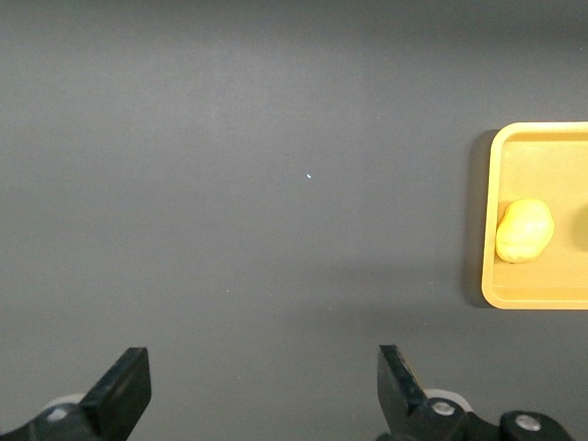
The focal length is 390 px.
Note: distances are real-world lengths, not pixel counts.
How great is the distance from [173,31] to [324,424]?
64.3 cm

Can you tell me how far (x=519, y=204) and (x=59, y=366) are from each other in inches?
29.42

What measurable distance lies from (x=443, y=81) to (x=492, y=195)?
0.570 ft

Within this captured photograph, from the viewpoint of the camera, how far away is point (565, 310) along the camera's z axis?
0.592 meters

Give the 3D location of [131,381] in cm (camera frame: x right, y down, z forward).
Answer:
(-5.6, 5.5, 13.2)

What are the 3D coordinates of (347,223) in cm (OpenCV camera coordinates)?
(7.9, 0.4, 58.4)

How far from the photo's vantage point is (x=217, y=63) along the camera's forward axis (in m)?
0.558

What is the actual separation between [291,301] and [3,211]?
46.8 cm

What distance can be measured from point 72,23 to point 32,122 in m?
0.156

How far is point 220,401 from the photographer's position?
2.068 feet

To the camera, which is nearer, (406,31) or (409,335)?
(406,31)

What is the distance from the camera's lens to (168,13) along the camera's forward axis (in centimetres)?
55.1

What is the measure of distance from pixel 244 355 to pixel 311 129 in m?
0.363

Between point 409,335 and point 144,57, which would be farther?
point 409,335

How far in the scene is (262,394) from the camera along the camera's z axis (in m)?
0.626

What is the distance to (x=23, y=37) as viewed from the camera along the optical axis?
1.842 feet

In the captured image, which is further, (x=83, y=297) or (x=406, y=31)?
(x=83, y=297)

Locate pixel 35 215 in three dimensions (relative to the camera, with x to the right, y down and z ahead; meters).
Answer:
(-0.399, -0.007, 0.597)

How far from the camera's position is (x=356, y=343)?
23.98 inches

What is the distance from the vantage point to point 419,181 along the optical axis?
57.2 centimetres

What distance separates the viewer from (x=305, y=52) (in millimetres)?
553
